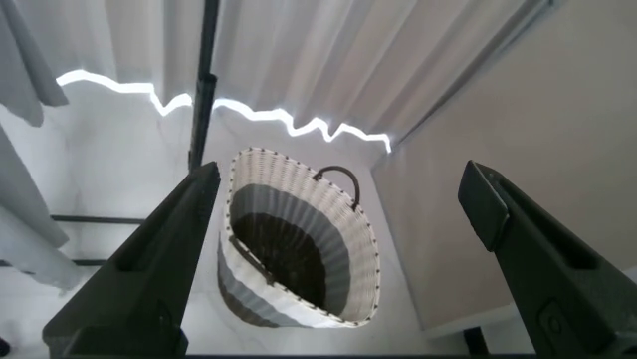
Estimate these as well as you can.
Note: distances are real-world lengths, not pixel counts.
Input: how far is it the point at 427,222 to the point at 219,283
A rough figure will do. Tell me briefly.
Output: I'd say 0.8 m.
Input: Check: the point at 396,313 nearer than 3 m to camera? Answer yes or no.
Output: Yes.
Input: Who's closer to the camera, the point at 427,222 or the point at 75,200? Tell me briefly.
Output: It looks like the point at 75,200 is nearer.
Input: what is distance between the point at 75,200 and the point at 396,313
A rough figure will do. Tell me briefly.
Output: Roughly 1.2 m.
